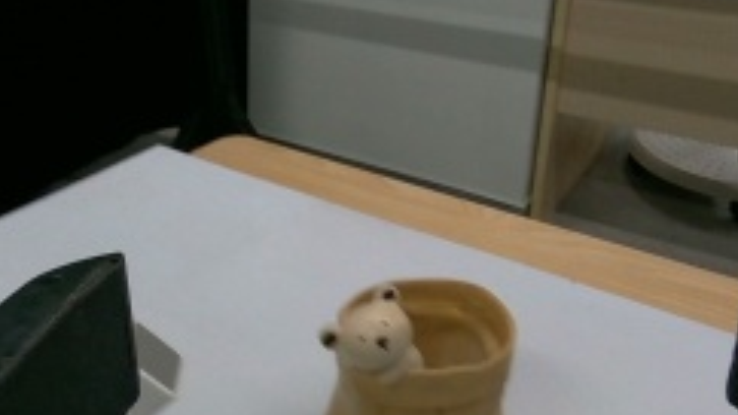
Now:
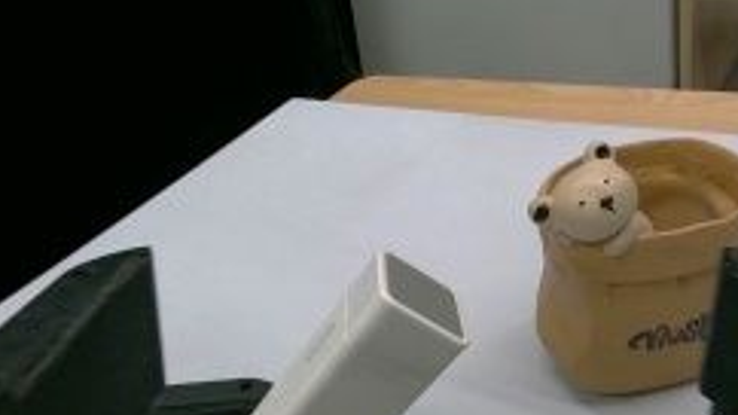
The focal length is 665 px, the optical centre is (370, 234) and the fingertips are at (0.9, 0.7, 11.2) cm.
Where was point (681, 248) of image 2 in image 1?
[441, 386]
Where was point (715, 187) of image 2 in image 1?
[487, 329]
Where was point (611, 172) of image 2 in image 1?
[392, 314]
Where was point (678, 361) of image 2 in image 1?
out of view
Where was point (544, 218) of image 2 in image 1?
[331, 343]
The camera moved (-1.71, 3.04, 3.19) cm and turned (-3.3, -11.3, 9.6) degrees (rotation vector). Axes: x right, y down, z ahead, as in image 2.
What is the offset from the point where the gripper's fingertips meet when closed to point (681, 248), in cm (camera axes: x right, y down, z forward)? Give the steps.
Match in image 1: (441, 386)
Lens distortion: small
With the camera's turn undone = (441, 386) rotated by (3.3, 11.3, -9.6) degrees = (599, 327)
Shift in x = 599 - 681 = -82 px
Pixels from centre = 599 - 370 = 229 px
Depth = (focal length * move right - pixels from centre * move ahead) / shift = (665 * (-1.71) - 229 * 3.19) / (-82) = (-1137.15 - 730.51) / (-82) = -1867.66 / (-82) = 22.8 cm
Right of the camera = (x - centre x) * depth / focal length = (681 - 370) * 22.8 / 665 = 10.7 cm
Down from the camera = (y - centre y) * depth / focal length = (248 - 234) * 22.8 / 665 = 0.5 cm
From the fingertips = (right, down, depth) - fingertips = (10.7, 0.5, 22.8) - (0.9, 0.7, 11.2) = (9.8, -0.2, 11.6) cm
Between the fingers? no
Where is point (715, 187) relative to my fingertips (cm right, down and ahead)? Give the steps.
Match in image 1: (487, 329)
Lens distortion: small
With the camera's turn undone = (487, 329) rotated by (3.3, 11.3, -9.6) degrees = (639, 261)
Shift in x = 639 - 715 = -76 px
Pixels from centre = 639 - 370 = 269 px
Depth = (focal length * move right - pixels from centre * move ahead) / shift = (665 * (-1.71) - 269 * 3.19) / (-76) = (-1137.15 - 858.11) / (-76) = -1995.26 / (-76) = 26.3 cm
Right of the camera = (x - centre x) * depth / focal length = (715 - 370) * 26.3 / 665 = 13.6 cm
Down from the camera = (y - centre y) * depth / focal length = (187 - 234) * 26.3 / 665 = -1.9 cm
From the fingertips = (right, down, depth) - fingertips = (13.6, -1.9, 26.3) - (0.9, 0.7, 11.2) = (12.7, -2.6, 15.1) cm
Between the fingers? no
